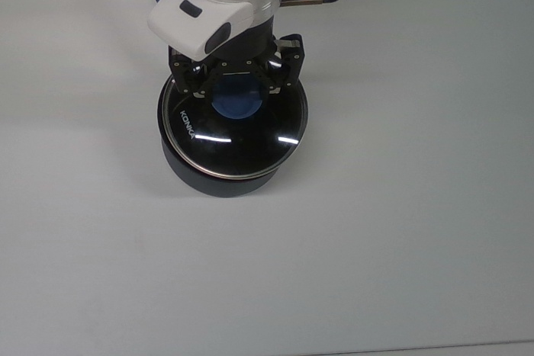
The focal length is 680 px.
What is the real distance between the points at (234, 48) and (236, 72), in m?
0.077
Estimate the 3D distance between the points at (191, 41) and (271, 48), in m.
0.136
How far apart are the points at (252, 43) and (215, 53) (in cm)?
3.8
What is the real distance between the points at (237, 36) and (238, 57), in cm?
2.9
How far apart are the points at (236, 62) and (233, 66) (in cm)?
4.8
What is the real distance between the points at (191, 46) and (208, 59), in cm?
12.0
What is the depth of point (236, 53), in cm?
64.4
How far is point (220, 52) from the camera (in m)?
0.648
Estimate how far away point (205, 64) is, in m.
0.699
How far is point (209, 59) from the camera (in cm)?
69.2
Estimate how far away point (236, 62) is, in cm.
65.3
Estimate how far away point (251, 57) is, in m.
0.652
